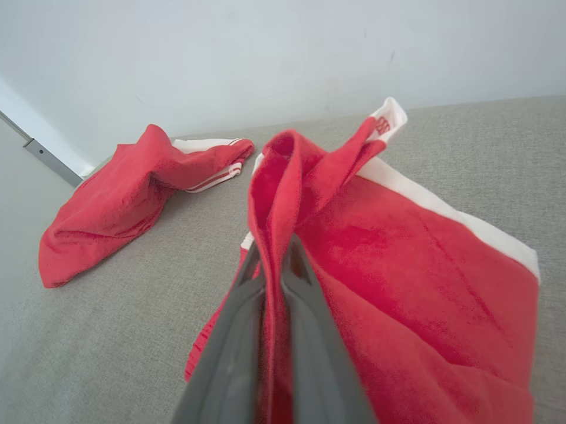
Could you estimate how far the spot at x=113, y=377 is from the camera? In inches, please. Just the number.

9.0

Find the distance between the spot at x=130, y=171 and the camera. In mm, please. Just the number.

310

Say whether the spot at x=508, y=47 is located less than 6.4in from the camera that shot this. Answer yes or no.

No

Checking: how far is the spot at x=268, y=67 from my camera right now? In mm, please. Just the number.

530

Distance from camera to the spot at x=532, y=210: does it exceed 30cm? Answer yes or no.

No

